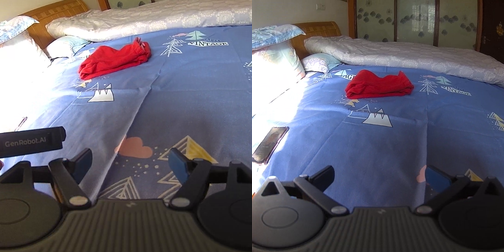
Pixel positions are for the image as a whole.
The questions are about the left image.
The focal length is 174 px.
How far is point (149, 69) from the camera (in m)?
0.547
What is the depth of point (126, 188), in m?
0.239
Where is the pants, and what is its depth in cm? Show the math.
Location: (114, 61)
Edge pixels: (78, 67), (149, 46)
Span in the image = √((149 - 78)² + (67 - 46)²) = 74 px
Real span ≈ 28.4 cm
Depth = focal length · real span / span in the image = 174 · 28.4 / 74 = 66.8 cm
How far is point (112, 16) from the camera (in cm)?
143.5
